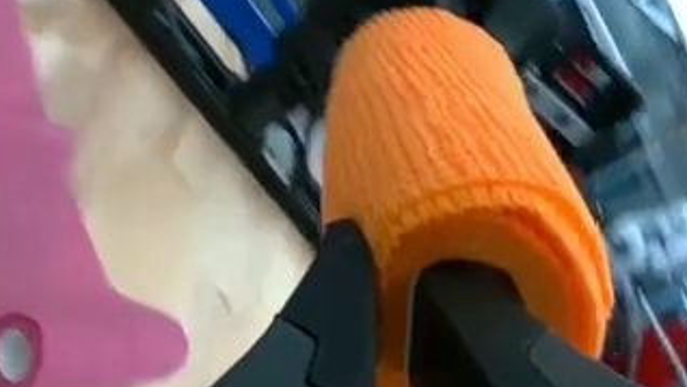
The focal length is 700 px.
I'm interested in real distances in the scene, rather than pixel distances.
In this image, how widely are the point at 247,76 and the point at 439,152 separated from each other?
0.542 m

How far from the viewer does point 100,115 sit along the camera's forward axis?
46.8 cm

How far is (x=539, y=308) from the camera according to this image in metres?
0.095

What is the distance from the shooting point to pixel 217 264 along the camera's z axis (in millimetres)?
517

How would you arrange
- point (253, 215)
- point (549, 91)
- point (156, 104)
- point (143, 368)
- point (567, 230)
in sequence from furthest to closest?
point (253, 215) > point (156, 104) > point (143, 368) > point (549, 91) > point (567, 230)

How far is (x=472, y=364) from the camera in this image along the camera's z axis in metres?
0.069

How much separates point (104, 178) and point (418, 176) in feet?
1.248

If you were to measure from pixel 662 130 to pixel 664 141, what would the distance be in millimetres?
75

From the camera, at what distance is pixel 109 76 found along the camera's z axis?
499mm

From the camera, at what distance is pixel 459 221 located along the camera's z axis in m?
0.091

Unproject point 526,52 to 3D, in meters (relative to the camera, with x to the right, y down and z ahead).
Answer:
(0.062, -0.048, 0.237)

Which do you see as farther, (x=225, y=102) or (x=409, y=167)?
(x=225, y=102)

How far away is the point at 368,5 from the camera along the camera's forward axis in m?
0.231

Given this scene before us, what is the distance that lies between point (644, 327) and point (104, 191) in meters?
3.051

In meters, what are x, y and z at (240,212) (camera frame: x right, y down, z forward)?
(-0.086, 0.015, 0.587)

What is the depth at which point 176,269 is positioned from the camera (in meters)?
0.466

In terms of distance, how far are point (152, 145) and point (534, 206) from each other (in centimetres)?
45.3

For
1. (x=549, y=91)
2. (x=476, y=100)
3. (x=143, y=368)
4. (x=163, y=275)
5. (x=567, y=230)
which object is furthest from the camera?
(x=163, y=275)

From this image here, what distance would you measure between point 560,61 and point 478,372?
21.9 cm

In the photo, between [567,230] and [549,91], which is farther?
[549,91]

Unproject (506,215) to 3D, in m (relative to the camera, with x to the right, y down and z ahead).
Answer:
(0.021, 0.003, 0.091)

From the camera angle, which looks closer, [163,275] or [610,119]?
[610,119]

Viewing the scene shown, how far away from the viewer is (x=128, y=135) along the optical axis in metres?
0.487
